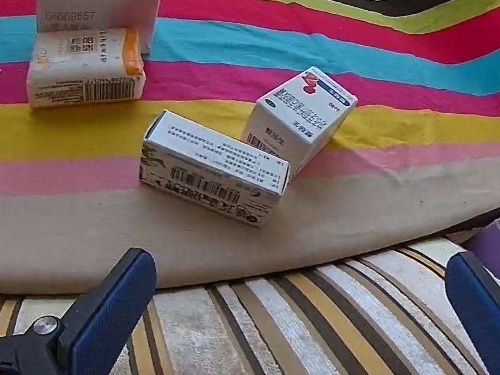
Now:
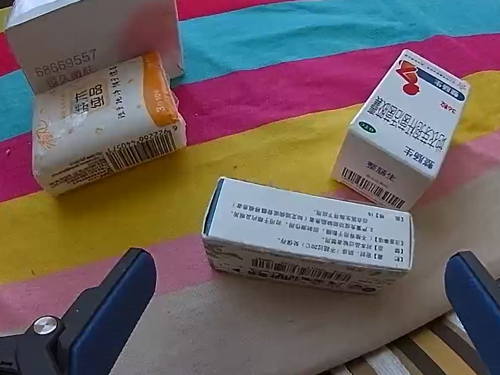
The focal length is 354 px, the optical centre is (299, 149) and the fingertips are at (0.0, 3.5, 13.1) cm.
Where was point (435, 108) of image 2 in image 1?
[324, 105]
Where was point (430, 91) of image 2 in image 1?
[323, 94]
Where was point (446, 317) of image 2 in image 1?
[317, 268]
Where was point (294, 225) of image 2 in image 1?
[206, 147]
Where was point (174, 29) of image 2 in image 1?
[152, 17]
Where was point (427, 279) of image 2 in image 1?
[299, 231]
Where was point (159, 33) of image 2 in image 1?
[141, 16]
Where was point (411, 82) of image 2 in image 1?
[311, 85]
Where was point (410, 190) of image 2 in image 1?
[293, 155]
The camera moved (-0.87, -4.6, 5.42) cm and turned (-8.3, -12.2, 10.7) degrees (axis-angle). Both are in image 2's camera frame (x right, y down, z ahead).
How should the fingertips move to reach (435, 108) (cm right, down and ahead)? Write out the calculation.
Same point in image 1: (324, 105)
Lens distortion: small
Without the rotation = (324, 105) rotated by (8.3, 12.2, -10.7) degrees = (389, 37)
Parallax in y = 37 - 108 = -71 px
Pixels from centre = 37 - 149 = -112 px
Depth = (focal length * move down - pixels from centre * move ahead) / parallax = (354 * (-4.6) - (-112) * 5.42) / (-71) = (-1628.4 - (-607.04)) / (-71) = -1021.36 / (-71) = 14.4 cm
Right of the camera ≈ 5.9 cm
Down from the camera ≈ -1.8 cm
From the fingertips = (right, down, depth) - fingertips = (5.9, -1.8, 14.4) - (0.0, 3.5, 13.1) = (5.9, -5.3, 1.3) cm
Between the fingers? no
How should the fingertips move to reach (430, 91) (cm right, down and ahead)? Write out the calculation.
Same point in image 1: (323, 94)
Lens distortion: small
Without the rotation = (323, 94) rotated by (8.3, 12.2, -10.7) degrees = (386, 26)
Parallax in y = 26 - 91 = -65 px
Pixels from centre = 26 - 149 = -123 px
Depth = (focal length * move down - pixels from centre * move ahead) / parallax = (354 * (-4.6) - (-123) * 5.42) / (-65) = (-1628.4 - (-666.66)) / (-65) = -961.74 / (-65) = 14.8 cm
Right of the camera ≈ 5.8 cm
Down from the camera ≈ -2.6 cm
From the fingertips = (right, down, depth) - fingertips = (5.8, -2.6, 14.8) - (0.0, 3.5, 13.1) = (5.8, -6.1, 1.7) cm
Between the fingers? no
